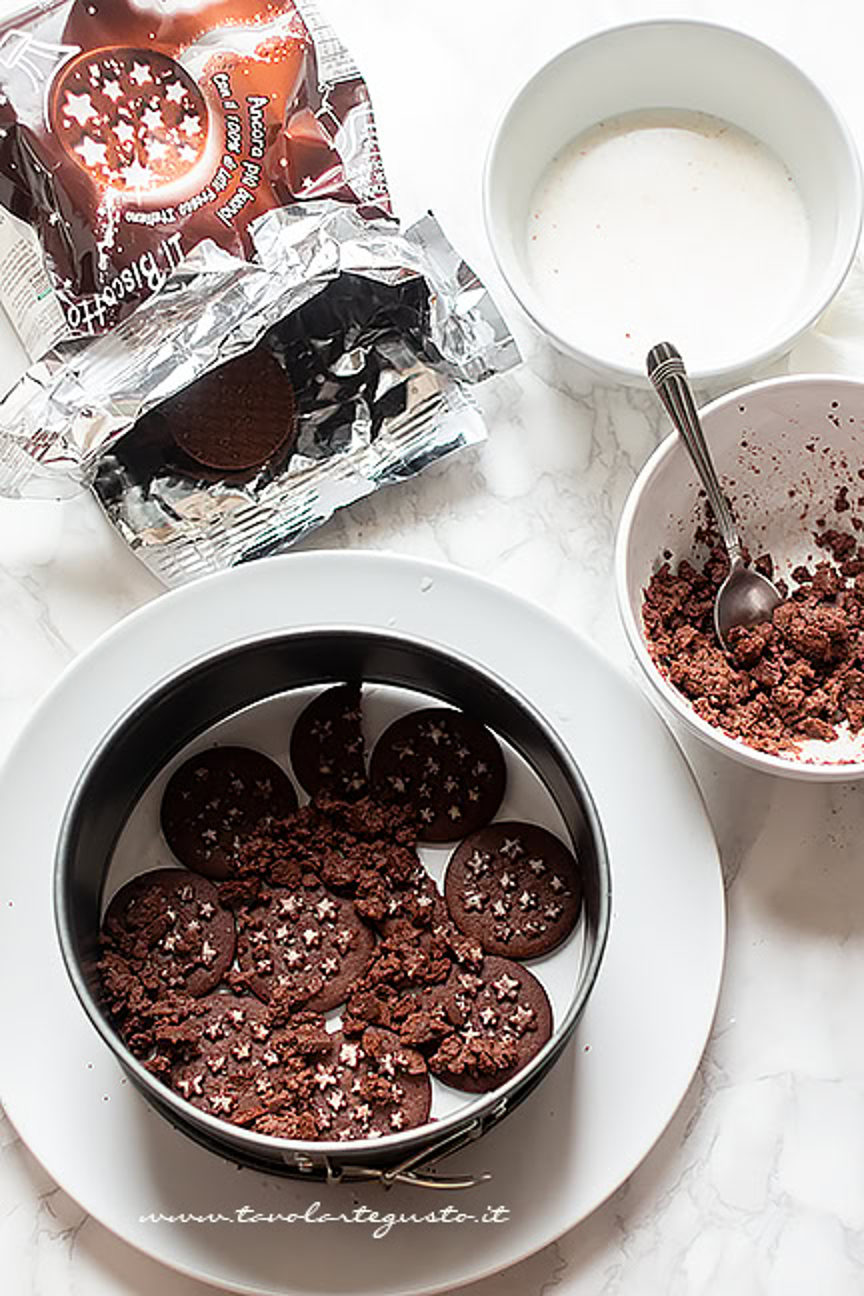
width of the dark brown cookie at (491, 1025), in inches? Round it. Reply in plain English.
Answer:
Measured across, the dark brown cookie at (491, 1025) comes to 2 inches.
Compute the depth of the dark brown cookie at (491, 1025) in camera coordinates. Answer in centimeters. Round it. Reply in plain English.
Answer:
The dark brown cookie at (491, 1025) appears at a camera distance of 98 centimeters.
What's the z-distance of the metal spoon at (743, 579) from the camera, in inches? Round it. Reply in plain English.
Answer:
The metal spoon at (743, 579) sits 40 inches from the camera.
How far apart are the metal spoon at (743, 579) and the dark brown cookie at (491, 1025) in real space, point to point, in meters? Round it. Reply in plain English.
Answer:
The segment joining the metal spoon at (743, 579) and the dark brown cookie at (491, 1025) has a length of 0.21 meters.
